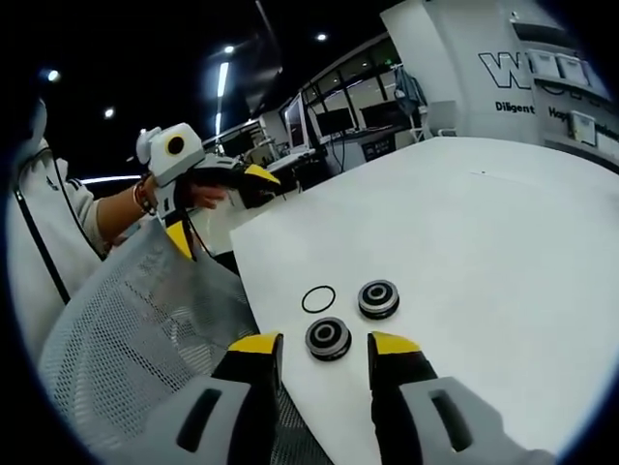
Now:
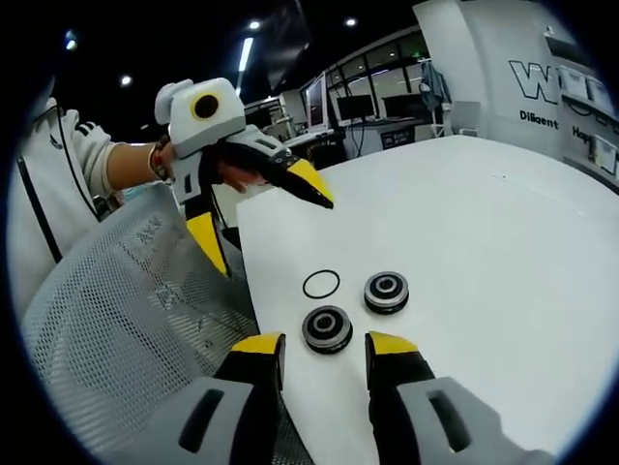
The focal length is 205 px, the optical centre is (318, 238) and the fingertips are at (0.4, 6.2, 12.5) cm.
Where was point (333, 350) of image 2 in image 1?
[335, 356]
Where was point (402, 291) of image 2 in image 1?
[392, 296]
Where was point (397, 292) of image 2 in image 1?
[388, 297]
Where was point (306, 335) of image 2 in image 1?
[309, 345]
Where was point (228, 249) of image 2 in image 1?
[227, 276]
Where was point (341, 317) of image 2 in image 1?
[340, 326]
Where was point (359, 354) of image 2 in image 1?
[359, 359]
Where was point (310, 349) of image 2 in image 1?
[314, 357]
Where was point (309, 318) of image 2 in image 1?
[311, 330]
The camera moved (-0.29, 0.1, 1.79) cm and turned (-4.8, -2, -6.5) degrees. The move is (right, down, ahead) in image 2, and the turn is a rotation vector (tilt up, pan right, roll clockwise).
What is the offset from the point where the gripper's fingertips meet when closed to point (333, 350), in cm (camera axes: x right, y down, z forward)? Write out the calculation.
Same point in image 1: (335, 356)
Lens distortion: too large to triangulate
Depth by eye ≈ 15.1 cm
Right of the camera ≈ 1.3 cm
Down from the camera ≈ 9.2 cm
From the fingertips = (right, down, depth) − fingertips = (1.3, 9.2, 15.1) − (0.4, 6.2, 12.5) = (0.9, 3.0, 2.6) cm
Between the fingers? no
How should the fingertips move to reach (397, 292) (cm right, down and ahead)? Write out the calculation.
Same point in image 1: (388, 297)
Lens distortion: small
With the camera's turn undone = (388, 297) rotated by (4.8, 2, 6.5) degrees = (388, 287)
Shift in x = 388 − 397 = -9 px, too small to triangulate
Depth by eye ≈ 17.1 cm
Right of the camera ≈ 7.2 cm
Down from the camera ≈ 4.9 cm
From the fingertips = (right, down, depth) − fingertips = (7.2, 4.9, 17.1) − (0.4, 6.2, 12.5) = (6.8, -1.3, 4.6) cm
Between the fingers? no
